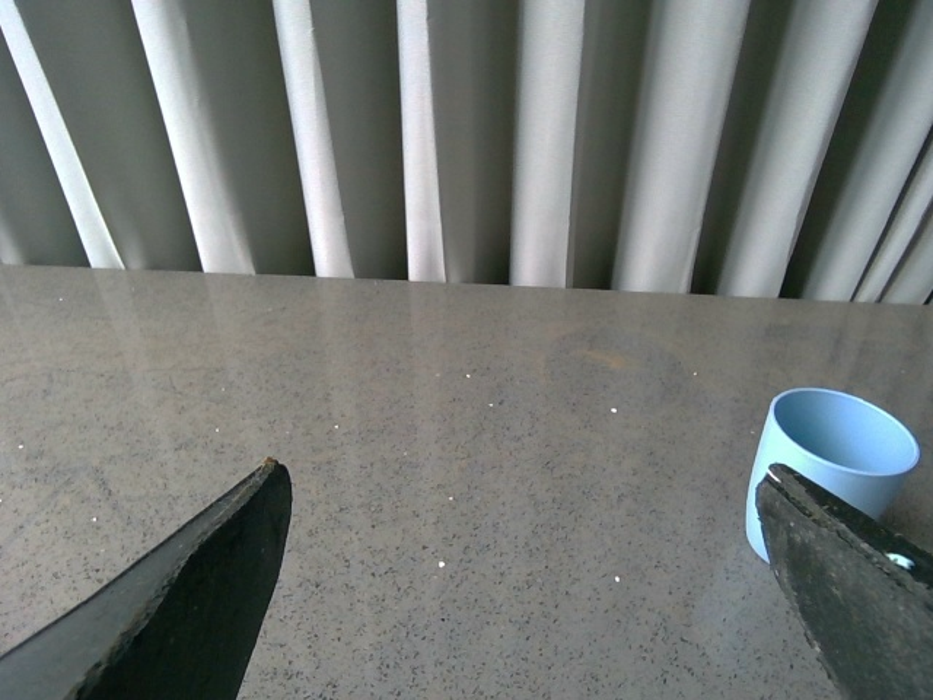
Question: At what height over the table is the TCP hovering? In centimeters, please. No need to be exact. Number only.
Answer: 24

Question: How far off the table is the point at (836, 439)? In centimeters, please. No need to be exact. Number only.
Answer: 8

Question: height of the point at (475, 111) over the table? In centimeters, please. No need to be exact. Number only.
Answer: 21

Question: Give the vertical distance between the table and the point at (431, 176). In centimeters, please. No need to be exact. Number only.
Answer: 14

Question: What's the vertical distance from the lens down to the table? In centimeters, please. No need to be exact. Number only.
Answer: 31

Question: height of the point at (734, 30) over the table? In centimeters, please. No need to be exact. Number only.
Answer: 29

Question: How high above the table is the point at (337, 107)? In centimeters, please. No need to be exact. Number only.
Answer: 21

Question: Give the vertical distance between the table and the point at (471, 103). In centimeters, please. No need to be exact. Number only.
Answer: 22

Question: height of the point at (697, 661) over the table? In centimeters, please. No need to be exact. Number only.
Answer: 0

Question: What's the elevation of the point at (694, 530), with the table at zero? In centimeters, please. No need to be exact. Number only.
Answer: 0

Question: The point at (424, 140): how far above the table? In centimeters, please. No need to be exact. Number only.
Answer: 18

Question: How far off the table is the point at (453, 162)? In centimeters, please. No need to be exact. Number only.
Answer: 16

